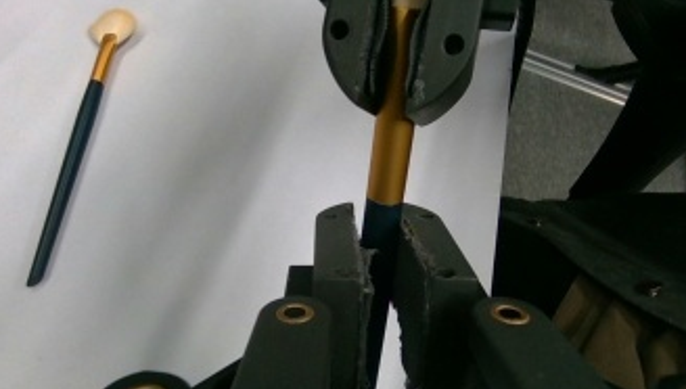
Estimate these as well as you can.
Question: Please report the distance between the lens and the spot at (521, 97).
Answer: 130.0 centimeters

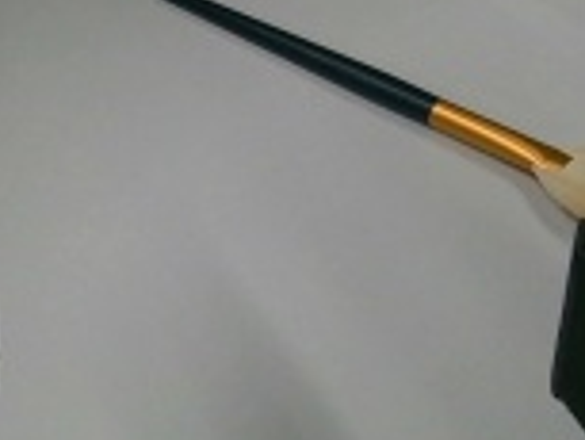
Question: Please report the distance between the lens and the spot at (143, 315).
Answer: 19.9 centimeters

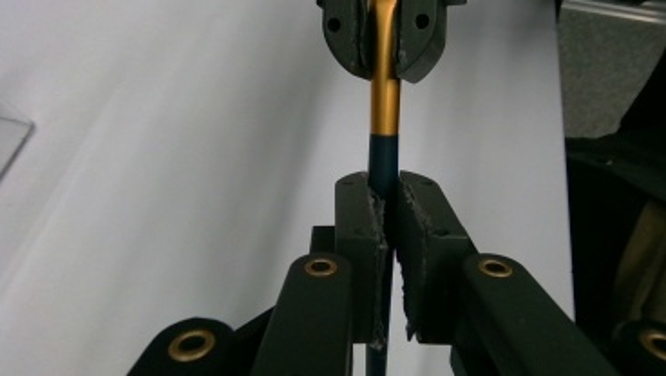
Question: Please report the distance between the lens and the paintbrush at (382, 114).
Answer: 8.9 centimeters

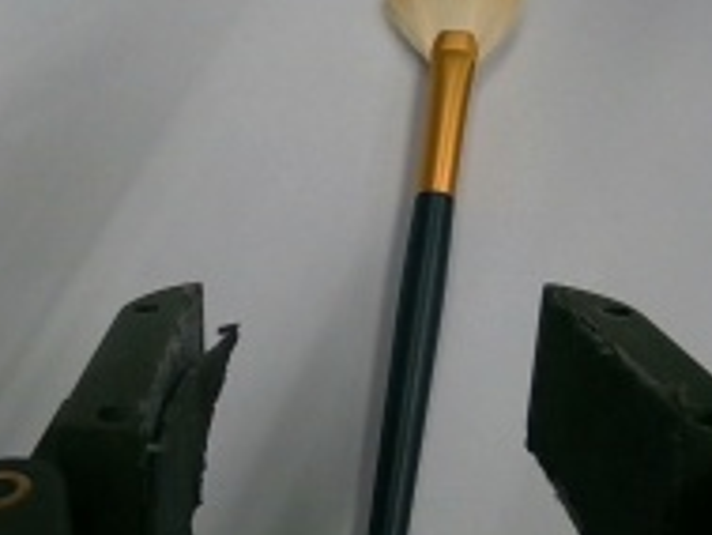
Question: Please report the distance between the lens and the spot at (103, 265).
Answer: 15.2 centimeters

